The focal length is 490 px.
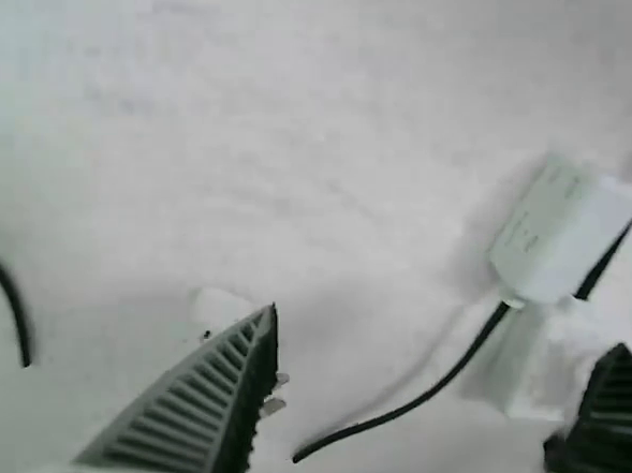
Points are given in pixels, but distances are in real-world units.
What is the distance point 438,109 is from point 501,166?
1.29 inches

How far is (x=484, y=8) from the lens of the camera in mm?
150

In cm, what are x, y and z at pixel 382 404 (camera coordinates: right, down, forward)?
(3.0, 7.7, 22.6)

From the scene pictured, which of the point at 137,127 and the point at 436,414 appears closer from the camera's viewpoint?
the point at 137,127

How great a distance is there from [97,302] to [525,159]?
0.168 metres

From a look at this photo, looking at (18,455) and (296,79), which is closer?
(296,79)

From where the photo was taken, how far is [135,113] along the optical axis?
6.12 inches

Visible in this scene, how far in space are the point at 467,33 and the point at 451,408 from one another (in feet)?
0.536

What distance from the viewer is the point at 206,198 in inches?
6.73

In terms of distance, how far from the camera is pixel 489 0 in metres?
0.149

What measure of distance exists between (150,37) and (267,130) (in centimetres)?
4.5

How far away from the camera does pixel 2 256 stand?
0.570 feet

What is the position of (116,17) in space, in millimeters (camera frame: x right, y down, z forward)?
(-59, -65, 142)

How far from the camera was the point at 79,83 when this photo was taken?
0.491 ft

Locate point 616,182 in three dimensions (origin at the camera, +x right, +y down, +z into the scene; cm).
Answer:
(9.8, -1.8, 16.4)

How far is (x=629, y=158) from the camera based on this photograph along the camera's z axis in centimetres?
17.9

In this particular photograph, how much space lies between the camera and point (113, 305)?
0.188 meters

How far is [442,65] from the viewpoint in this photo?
0.157 metres

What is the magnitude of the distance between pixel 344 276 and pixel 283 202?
0.131ft

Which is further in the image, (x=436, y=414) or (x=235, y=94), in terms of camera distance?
(x=436, y=414)

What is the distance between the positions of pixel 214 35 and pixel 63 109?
0.177ft
